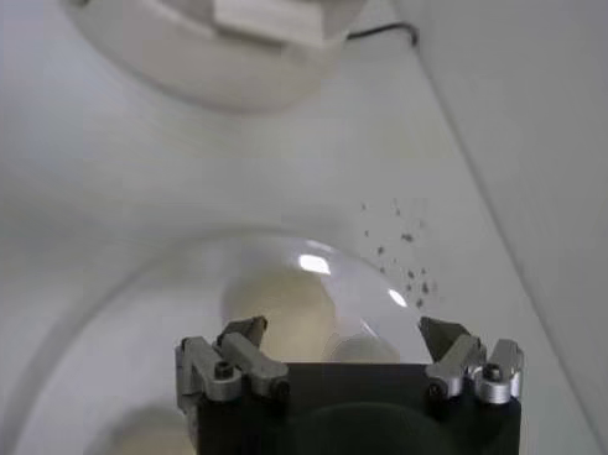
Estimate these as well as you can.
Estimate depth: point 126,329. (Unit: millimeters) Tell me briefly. Estimated at 272 millimeters.
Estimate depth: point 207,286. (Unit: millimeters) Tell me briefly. Estimated at 303 millimeters.
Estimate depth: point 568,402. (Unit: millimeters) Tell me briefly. Estimated at 406 millimeters.
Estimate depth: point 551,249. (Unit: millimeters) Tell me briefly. Estimated at 441 millimeters.
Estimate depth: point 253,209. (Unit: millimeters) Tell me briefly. Estimated at 348 millimeters.
